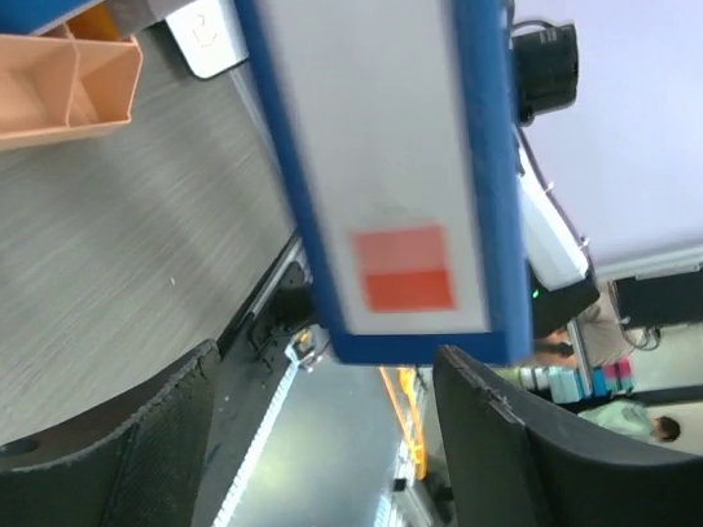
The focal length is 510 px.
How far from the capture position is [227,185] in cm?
74.2

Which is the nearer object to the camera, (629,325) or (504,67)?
(504,67)

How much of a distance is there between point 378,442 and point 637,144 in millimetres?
714

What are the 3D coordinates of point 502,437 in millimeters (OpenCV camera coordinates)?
(27, 31, 89)

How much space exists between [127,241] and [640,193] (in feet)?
2.828

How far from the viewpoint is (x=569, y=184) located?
0.943 metres

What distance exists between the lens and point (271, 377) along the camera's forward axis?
0.721 m

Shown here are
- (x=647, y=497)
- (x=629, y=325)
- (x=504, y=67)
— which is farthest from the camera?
(x=629, y=325)

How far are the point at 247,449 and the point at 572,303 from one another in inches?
17.60

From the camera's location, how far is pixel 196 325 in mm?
614

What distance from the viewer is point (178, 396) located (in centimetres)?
10.5

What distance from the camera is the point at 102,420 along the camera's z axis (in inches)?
3.25

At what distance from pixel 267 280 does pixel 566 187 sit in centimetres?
57.5

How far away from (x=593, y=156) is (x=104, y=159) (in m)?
0.787

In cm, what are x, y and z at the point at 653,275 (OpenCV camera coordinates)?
(65.7, 2.6, 111.3)

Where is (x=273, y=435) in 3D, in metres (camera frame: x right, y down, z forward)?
(-0.108, 0.239, 0.695)

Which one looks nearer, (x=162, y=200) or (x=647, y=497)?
(x=647, y=497)

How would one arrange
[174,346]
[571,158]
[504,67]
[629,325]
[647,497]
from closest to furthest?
[647,497]
[504,67]
[174,346]
[571,158]
[629,325]

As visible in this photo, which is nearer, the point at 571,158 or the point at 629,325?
the point at 571,158

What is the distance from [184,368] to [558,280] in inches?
23.15

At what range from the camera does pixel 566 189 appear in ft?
3.111

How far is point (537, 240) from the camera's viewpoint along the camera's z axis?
1.966ft

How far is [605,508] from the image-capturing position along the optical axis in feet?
0.190
